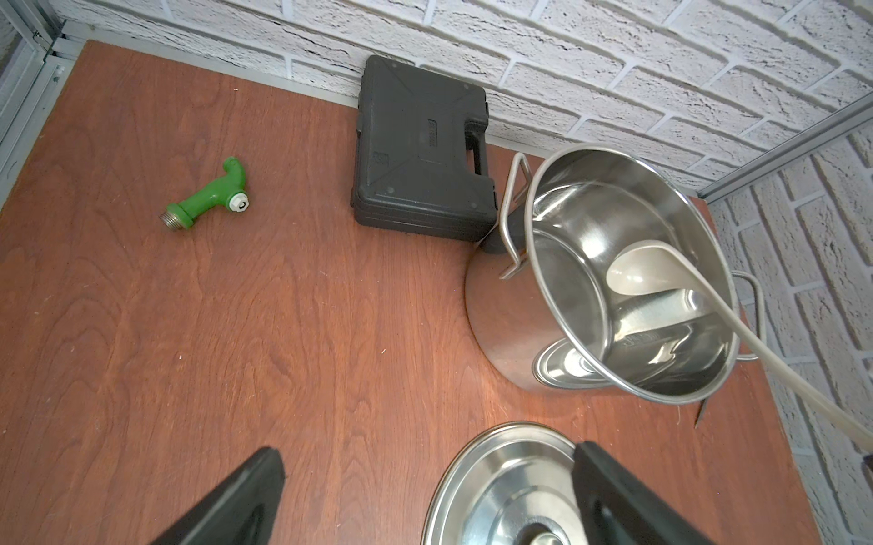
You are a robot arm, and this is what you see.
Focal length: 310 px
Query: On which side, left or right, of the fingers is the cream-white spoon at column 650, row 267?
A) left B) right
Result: B
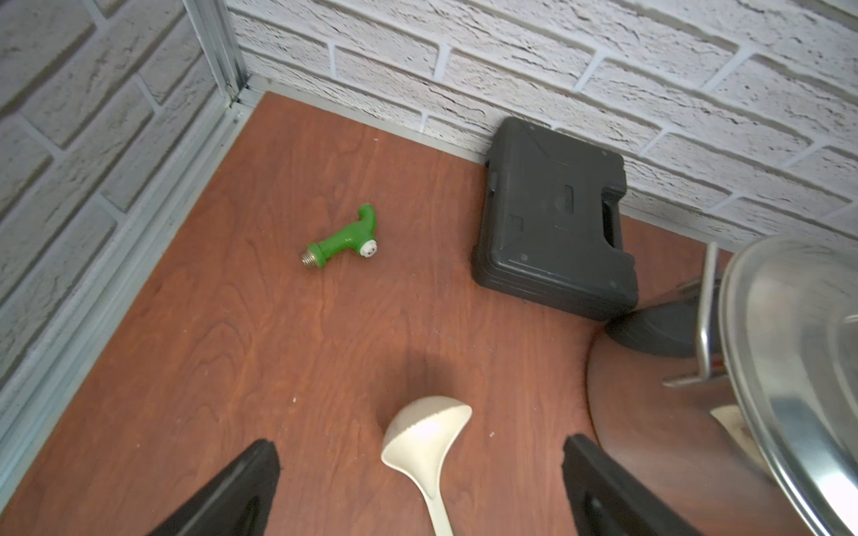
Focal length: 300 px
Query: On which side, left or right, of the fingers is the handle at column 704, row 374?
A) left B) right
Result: B
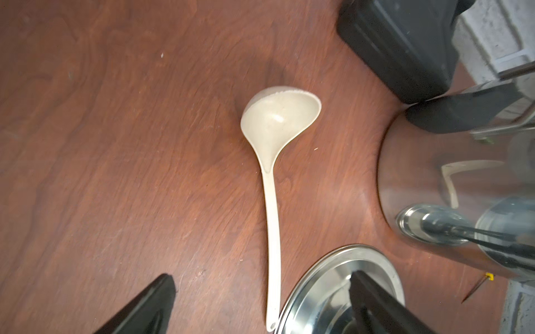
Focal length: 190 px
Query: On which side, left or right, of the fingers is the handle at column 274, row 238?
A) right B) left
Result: A
